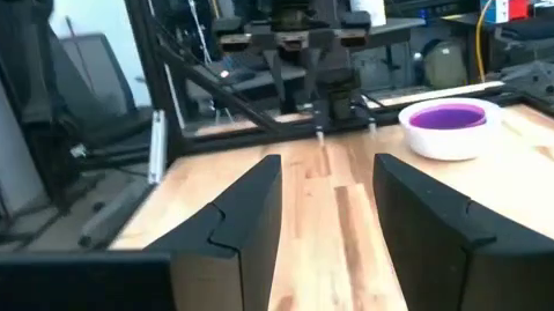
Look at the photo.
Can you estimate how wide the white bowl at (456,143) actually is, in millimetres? about 134 mm
